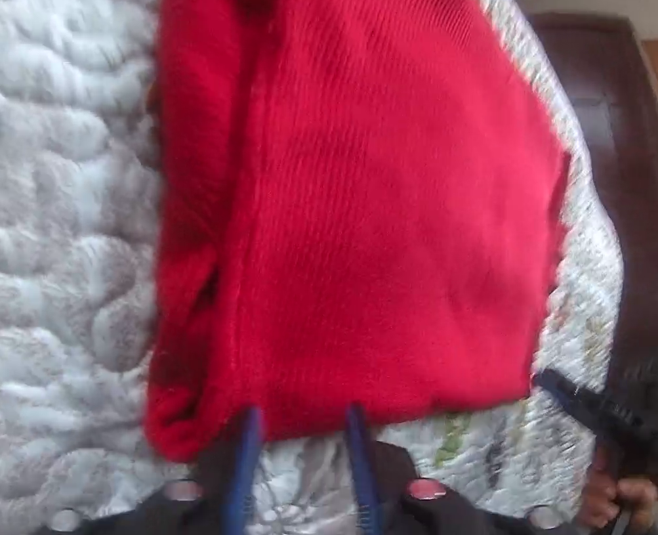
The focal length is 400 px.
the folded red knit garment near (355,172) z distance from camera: 16.2 cm
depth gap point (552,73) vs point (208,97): 26.2 cm
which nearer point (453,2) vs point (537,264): point (453,2)
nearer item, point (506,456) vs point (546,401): point (506,456)
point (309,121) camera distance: 14.4 cm
